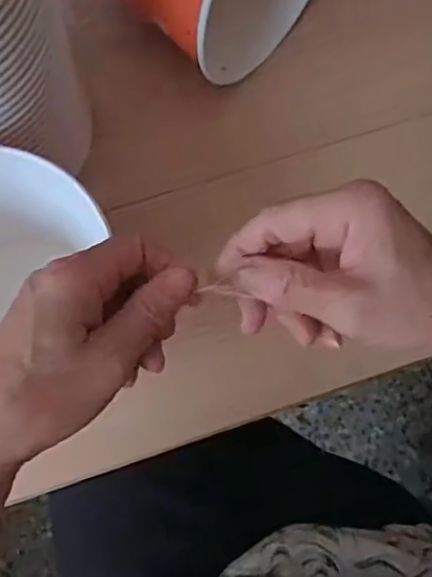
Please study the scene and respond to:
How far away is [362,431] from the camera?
1.085m

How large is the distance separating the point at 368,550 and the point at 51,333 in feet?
0.990

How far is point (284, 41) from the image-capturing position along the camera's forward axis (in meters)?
0.545

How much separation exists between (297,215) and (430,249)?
6.4 centimetres

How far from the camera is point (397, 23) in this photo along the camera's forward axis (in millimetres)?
544

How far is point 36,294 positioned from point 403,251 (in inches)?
6.60

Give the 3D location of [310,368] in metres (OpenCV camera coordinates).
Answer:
(0.072, 0.062, 0.477)

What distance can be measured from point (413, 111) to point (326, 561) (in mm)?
372

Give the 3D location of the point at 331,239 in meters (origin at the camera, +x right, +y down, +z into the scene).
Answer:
(0.056, -0.023, 0.305)

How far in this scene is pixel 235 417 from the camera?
0.484 meters

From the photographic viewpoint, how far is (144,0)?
474 mm

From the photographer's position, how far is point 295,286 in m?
0.300

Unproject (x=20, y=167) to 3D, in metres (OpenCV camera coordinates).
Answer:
(-0.117, -0.072, 0.376)

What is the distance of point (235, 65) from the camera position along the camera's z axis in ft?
1.718

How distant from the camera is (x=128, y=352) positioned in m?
0.282

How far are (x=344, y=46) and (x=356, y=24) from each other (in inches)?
0.83

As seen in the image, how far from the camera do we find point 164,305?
303 mm
